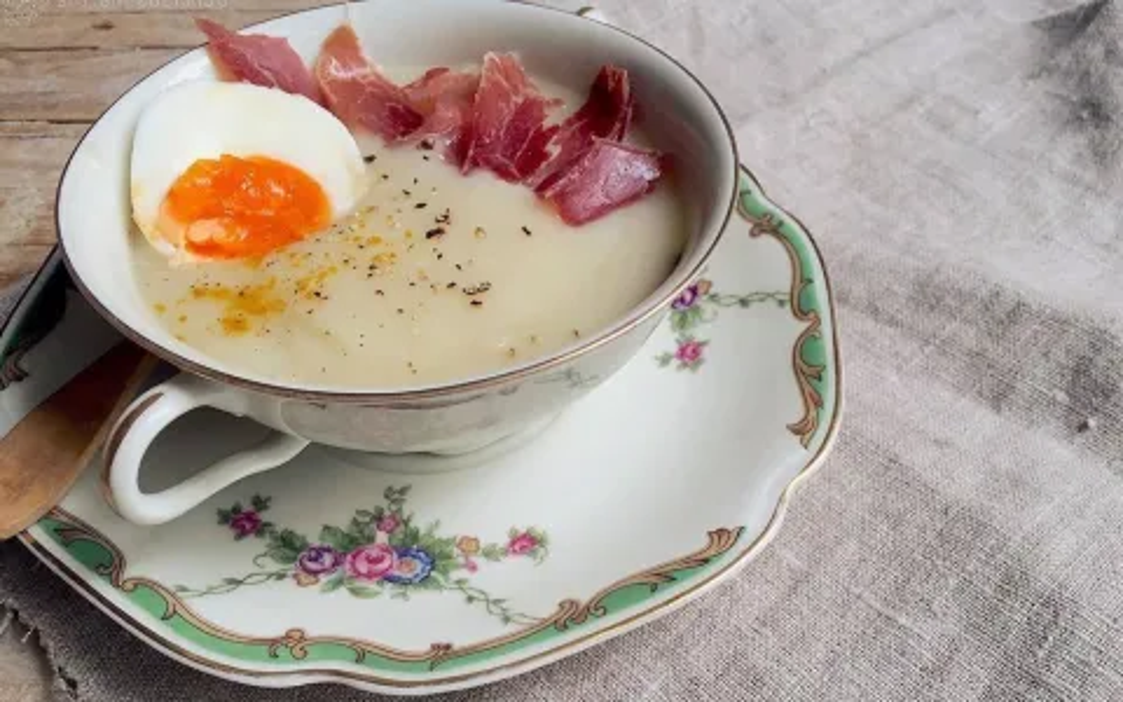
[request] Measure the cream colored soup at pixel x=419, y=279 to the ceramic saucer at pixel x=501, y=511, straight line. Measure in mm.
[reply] 47 millimetres
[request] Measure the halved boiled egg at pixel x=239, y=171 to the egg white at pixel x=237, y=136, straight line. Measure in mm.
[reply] 9 millimetres
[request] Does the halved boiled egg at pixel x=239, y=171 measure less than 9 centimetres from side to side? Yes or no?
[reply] yes
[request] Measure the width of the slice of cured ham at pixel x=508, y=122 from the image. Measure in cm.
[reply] 1.7 centimetres
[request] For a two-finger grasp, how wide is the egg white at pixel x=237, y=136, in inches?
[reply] 1.8 inches
